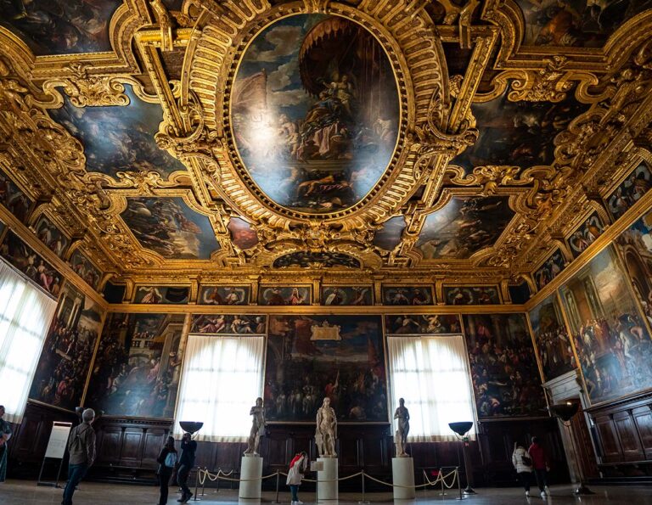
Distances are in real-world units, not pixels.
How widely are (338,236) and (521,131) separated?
6.49 metres

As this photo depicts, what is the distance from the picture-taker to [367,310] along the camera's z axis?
16.2 metres

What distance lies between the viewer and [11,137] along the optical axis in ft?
33.4

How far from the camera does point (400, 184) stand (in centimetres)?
1190

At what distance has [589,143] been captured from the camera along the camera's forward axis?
10570mm

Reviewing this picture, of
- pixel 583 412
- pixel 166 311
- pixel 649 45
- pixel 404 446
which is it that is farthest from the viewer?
pixel 166 311

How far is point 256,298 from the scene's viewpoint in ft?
54.0

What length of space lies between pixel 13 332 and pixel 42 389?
7.83 feet

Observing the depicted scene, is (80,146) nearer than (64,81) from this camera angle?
No

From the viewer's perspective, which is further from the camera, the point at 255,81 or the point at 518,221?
the point at 518,221

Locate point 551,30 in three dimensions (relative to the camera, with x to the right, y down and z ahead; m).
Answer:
(4.44, -4.36, 8.16)

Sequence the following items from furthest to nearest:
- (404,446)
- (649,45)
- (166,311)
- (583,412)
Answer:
(166,311)
(583,412)
(404,446)
(649,45)

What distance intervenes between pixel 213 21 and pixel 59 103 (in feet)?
14.7

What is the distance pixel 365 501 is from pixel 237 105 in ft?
32.0

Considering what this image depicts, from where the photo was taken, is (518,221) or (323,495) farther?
(518,221)

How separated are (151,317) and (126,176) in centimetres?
646

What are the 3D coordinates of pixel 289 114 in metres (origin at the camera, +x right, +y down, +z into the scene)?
(-0.88, -3.30, 9.88)

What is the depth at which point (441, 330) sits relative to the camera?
627 inches

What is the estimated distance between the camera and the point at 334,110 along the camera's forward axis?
32.2 ft

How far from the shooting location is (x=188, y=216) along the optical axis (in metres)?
13.6

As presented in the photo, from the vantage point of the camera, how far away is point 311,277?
16.7 m

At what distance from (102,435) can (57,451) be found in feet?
13.0

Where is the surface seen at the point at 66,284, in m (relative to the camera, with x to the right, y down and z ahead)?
(-8.68, 1.08, 13.87)
